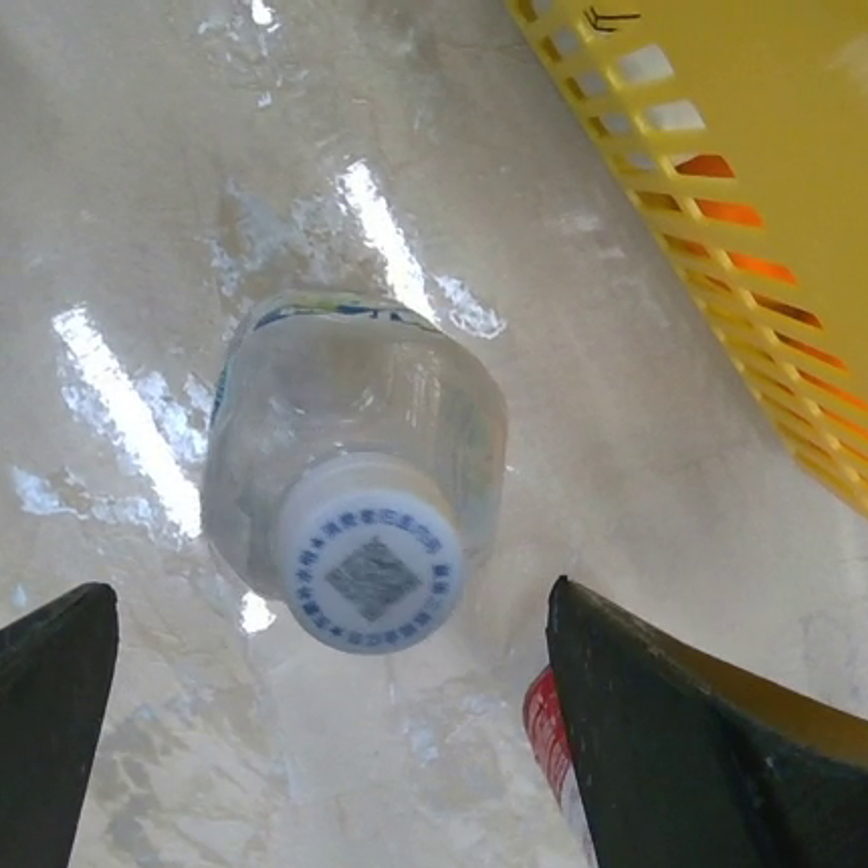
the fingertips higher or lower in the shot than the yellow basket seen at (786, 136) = lower
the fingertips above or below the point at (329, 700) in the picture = above
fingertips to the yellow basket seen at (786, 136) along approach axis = 71 millimetres
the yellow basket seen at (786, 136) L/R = right
